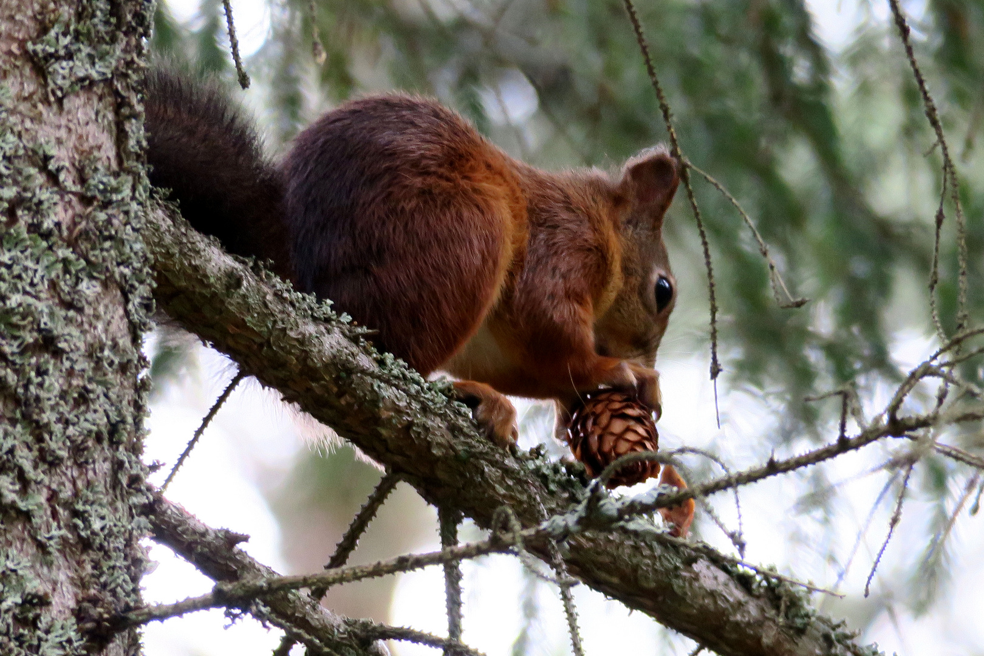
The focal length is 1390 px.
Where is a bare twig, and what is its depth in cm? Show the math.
Position in the image: (763, 246)
Opposite edges: (688, 160), (796, 307)
Span in the image = √((796 - 688)² + (307 - 160)²) = 182 px
True span ≈ 6.2 cm
Distance from the camera = focal length × true span / span in the image = 1390 × 6.2 / 182 = 47.4 cm
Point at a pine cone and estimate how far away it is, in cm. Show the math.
Position in the image: (613, 435)
Opposite edges: (582, 401), (650, 477)
Span in the image = √((650 - 582)² + (477 - 401)²) = 102 px
True span ≈ 4.3 cm
Distance from the camera = focal length × true span / span in the image = 1390 × 4.3 / 102 = 58.6 cm
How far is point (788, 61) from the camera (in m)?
0.711
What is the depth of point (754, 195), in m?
0.730
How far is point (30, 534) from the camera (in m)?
0.393
